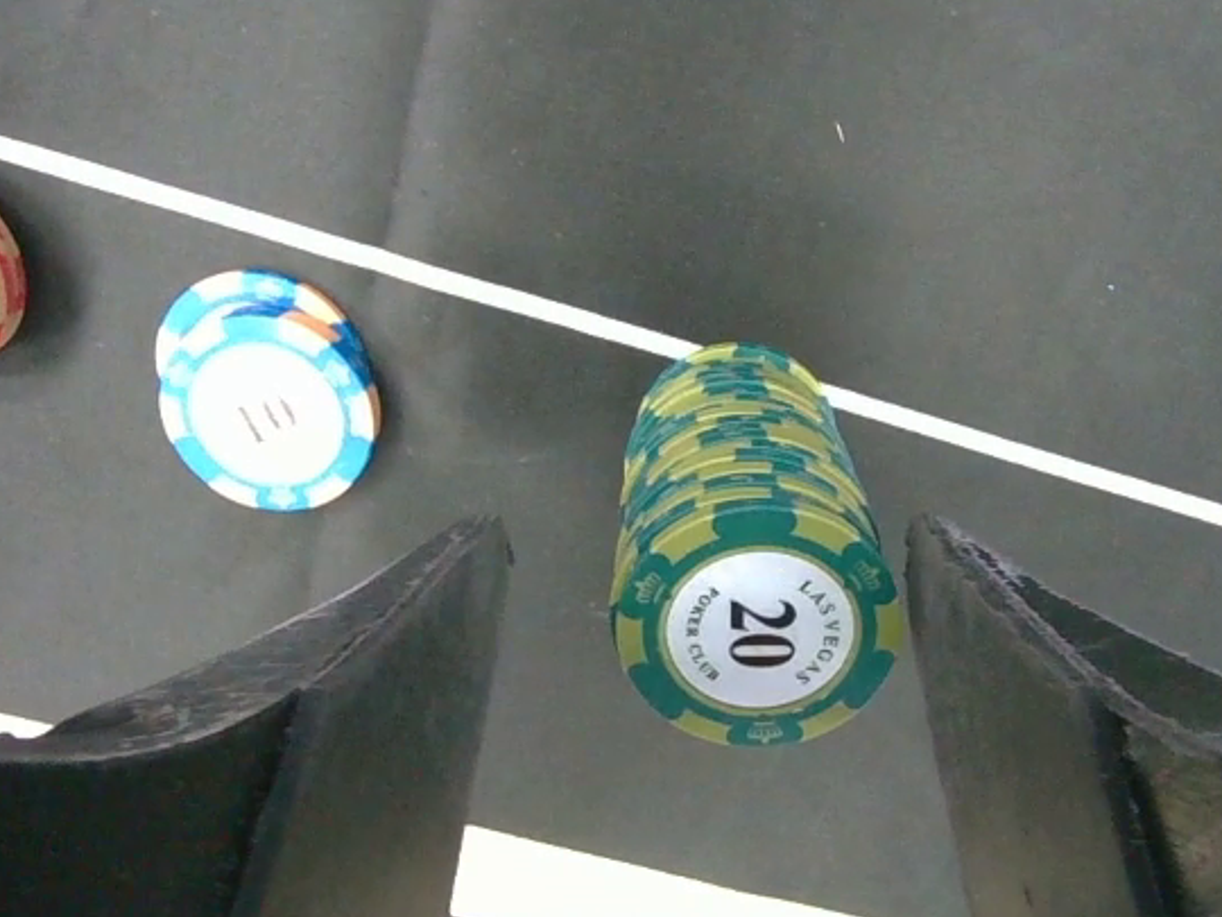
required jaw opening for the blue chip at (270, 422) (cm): 4.0
